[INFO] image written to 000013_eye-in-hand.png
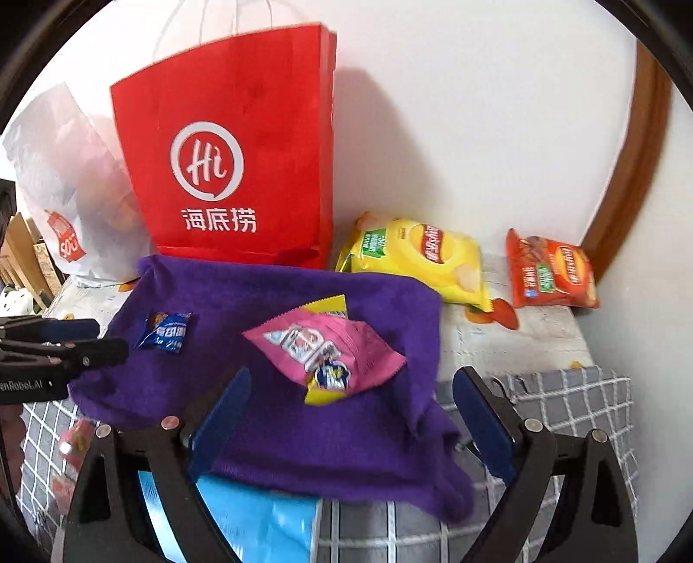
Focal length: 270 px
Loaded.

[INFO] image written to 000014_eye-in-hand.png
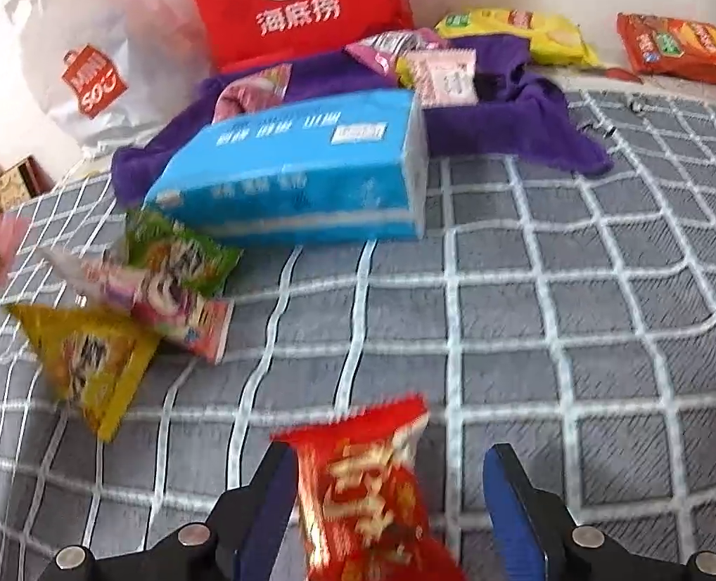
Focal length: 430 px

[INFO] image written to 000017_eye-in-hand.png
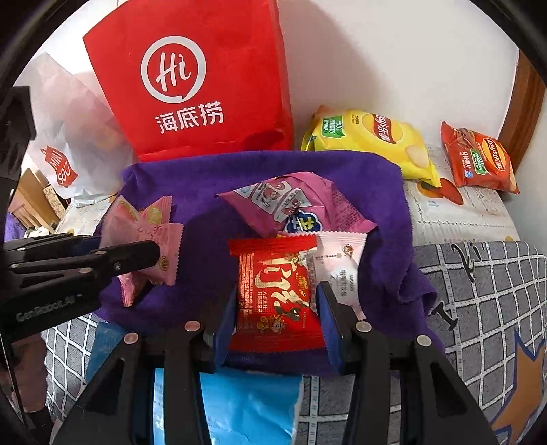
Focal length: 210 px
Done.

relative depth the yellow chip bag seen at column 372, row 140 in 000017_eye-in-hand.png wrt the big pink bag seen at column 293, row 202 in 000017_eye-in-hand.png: 7.8 cm
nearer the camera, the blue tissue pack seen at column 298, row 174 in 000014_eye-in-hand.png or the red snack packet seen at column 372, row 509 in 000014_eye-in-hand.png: the red snack packet
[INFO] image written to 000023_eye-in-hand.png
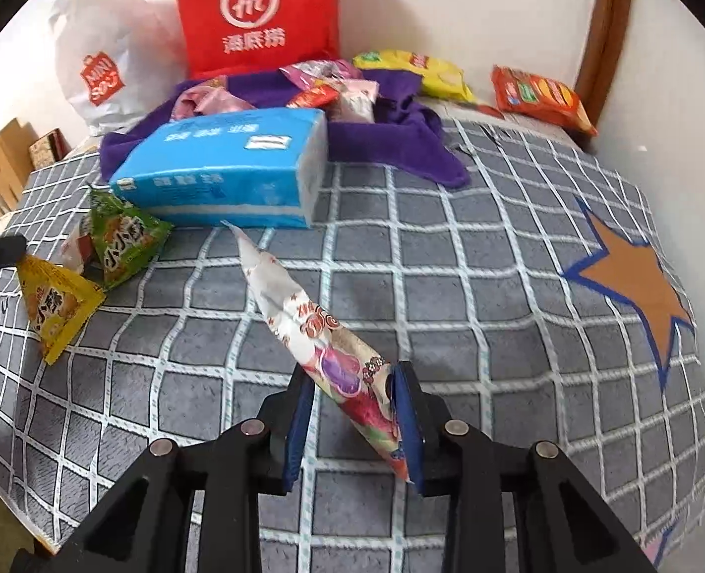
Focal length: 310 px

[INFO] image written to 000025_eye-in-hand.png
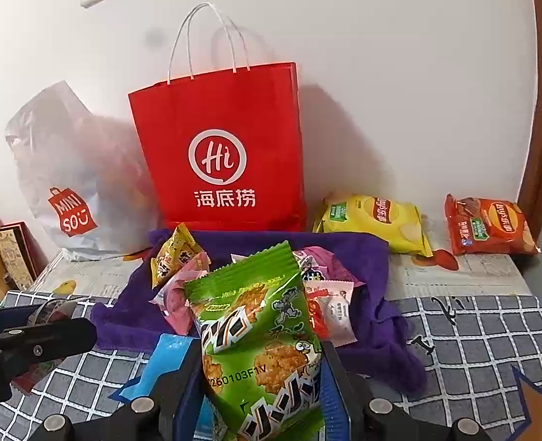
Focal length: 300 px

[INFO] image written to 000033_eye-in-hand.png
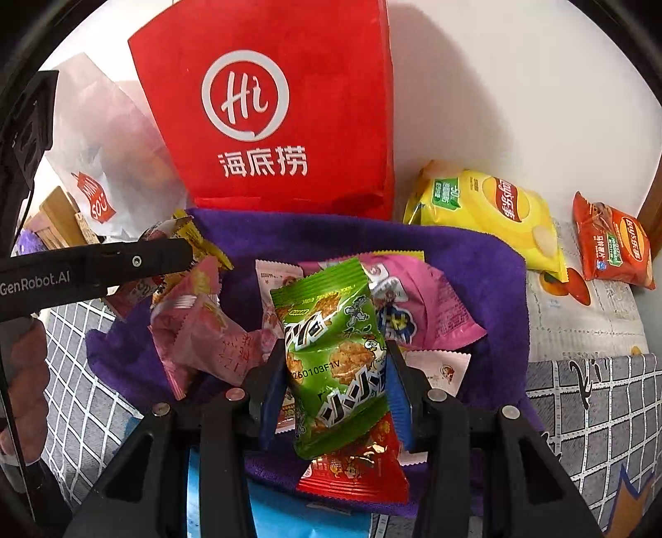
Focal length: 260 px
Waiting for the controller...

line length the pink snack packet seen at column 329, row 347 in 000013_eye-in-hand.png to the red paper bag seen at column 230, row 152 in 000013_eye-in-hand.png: 18.9 cm
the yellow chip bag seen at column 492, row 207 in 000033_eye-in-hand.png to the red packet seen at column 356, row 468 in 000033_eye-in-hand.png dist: 24.6 cm
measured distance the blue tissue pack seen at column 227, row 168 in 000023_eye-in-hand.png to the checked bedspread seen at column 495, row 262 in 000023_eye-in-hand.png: 18.0 cm
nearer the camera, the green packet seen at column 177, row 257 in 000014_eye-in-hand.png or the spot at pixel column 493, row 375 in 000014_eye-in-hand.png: the spot at pixel column 493, row 375 in 000014_eye-in-hand.png
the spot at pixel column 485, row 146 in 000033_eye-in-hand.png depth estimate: 23.6 cm
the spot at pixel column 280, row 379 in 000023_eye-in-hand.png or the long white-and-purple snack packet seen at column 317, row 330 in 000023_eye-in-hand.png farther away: the spot at pixel column 280, row 379 in 000023_eye-in-hand.png
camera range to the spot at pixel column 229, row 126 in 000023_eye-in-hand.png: 18.4 cm
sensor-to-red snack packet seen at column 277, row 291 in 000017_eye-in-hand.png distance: 10.5 cm
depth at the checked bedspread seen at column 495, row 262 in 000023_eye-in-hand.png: 18.9 cm
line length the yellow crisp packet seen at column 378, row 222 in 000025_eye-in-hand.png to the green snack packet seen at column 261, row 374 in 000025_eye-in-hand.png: 40.7 cm
